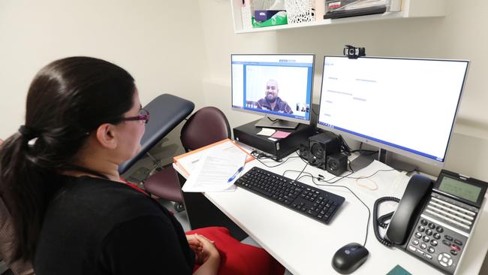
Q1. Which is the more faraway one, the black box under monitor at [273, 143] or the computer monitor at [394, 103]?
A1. the black box under monitor

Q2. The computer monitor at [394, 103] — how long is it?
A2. 468 mm

